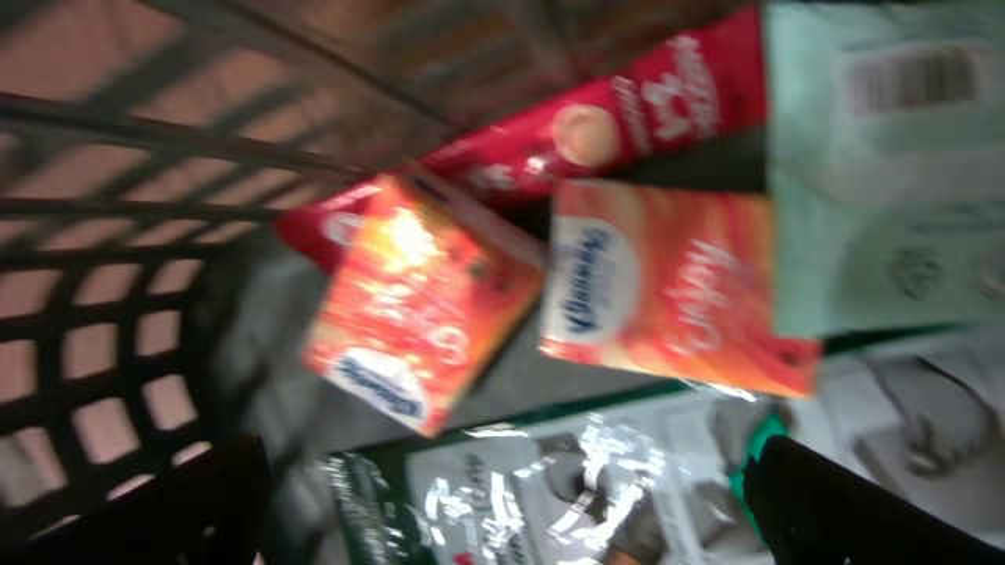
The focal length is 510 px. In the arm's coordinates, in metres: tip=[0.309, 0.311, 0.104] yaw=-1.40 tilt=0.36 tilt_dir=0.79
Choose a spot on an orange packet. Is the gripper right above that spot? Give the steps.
Orange packet: pixel (657, 298)
Spot straight below the gripper: (545, 365)
Error right in the image ~ 0.031 m
Error up in the image ~ 0.022 m
Image right, in the arm's axes = (cos(yaw), sin(yaw)) = (cos(-1.40), sin(-1.40)) = (0.170, -0.985)
Image up, in the arm's axes = (-sin(yaw), cos(yaw)) = (0.985, 0.170)
Move = error right * image right + error up * image up = 0.031 * (0.170, -0.985) + 0.022 * (0.985, 0.170) = (0.027, -0.027) m
Goal = tip + move = (0.309, 0.311) + (0.027, -0.027) = (0.336, 0.284) m
Distance to move = sqrt(0.027**2 + (-0.027)**2) = 0.038 m
Lined up (within 0.02 m)? 0.038 >= 0.02, so no
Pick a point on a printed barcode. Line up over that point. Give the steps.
Printed barcode: pixel (916, 79)
Spot straight below the gripper: (545, 365)
Error right in the image ~ 0.088 m
Error up in the image ~ 0.078 m
Image right, in the arm's axes = (cos(yaw), sin(yaw)) = (cos(-1.40), sin(-1.40)) = (0.170, -0.985)
Image up, in the arm's axes = (-sin(yaw), cos(yaw)) = (0.985, 0.170)
Move = error right * image right + error up * image up = 0.088 * (0.170, -0.985) + 0.078 * (0.985, 0.170) = (0.092, -0.073) m
Goal = tip + move = (0.309, 0.311) + (0.092, -0.073) = (0.401, 0.238) m
Distance to move = sqrt(0.092**2 + (-0.073)**2) = 0.117 m
Lined up before moving (within 0.02 m)? 0.117 >= 0.02, so no
